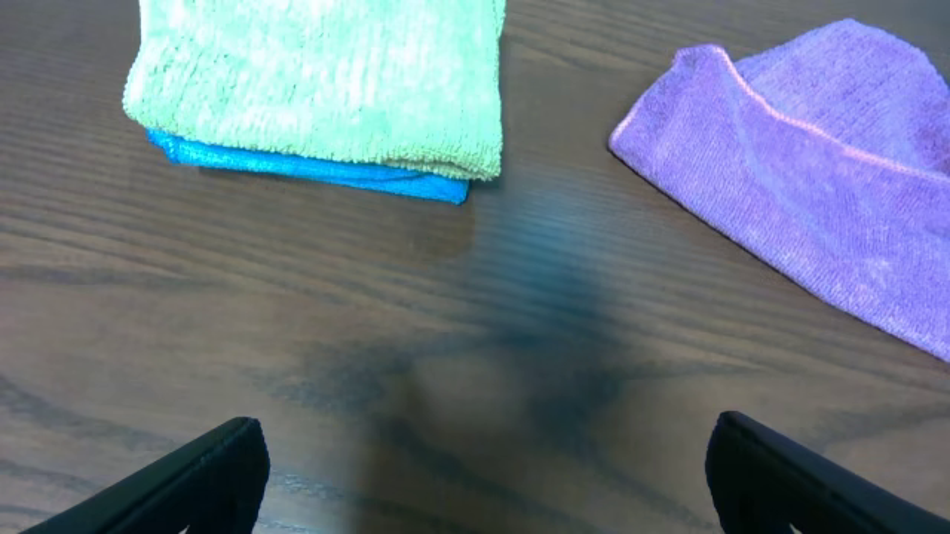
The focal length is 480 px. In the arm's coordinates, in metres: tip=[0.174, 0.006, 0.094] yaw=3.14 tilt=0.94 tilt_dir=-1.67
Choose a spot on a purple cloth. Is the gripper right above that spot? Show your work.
Purple cloth: at (790, 140)
Spot straight below the gripper: (439, 477)
Gap right in the image ≈ 0.189 m
Gap up in the image ≈ 0.176 m
Image right, in the arm's axes = (cos(yaw), sin(yaw)) = (cos(3.14), sin(3.14)) = (-1.000, 0.002)
Image up, in the arm's axes = (-sin(yaw), cos(yaw)) = (-0.002, -1.000)
Move = gap right × image right + gap up × image up = 0.189 × (-1.000, 0.002) + 0.176 × (-0.002, -1.000) = (-0.189, -0.176) m
New position = tip + move = (0.174, 0.006) + (-0.189, -0.176) = (-0.015, -0.170) m
Length of the move = √((-0.189)² + (-0.176)²) = 0.258 m
Lined up (within 0.02 m)? 0.258 ≥ 0.02, so no
